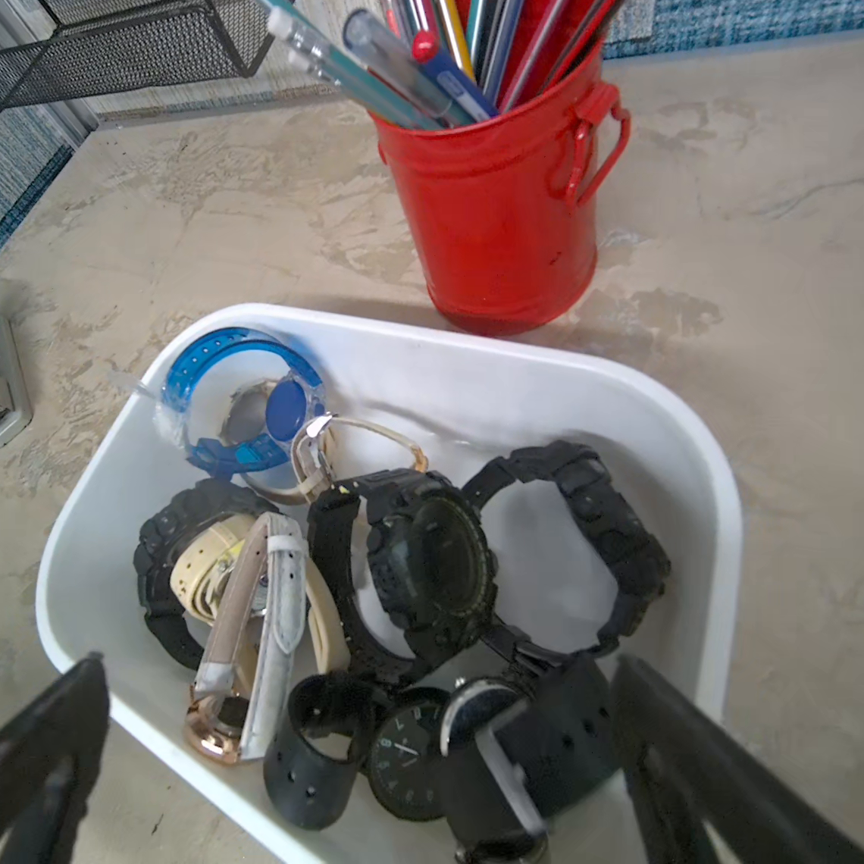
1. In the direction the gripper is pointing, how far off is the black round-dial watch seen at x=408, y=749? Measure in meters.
0.042
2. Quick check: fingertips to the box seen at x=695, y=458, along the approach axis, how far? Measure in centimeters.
7.0
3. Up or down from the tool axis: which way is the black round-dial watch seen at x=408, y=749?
down
